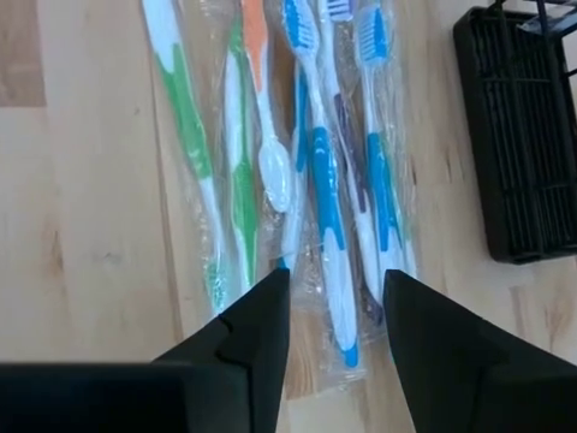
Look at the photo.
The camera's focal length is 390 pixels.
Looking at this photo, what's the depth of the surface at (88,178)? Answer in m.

I'd say 0.168 meters.

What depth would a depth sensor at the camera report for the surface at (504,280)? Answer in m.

0.239 meters from the camera.

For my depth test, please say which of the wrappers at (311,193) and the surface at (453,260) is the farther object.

It would be the surface at (453,260).

